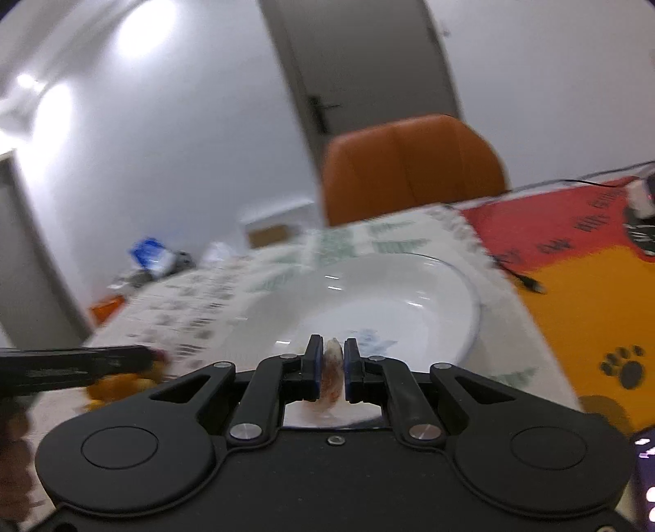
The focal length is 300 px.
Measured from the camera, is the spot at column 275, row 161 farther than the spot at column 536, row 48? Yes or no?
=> yes
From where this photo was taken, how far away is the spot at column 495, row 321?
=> ~220 mm
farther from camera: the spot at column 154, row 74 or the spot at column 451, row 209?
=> the spot at column 154, row 74
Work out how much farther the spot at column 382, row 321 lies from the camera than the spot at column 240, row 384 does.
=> ~189 mm
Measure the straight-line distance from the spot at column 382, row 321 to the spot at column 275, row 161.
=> ~1606 mm
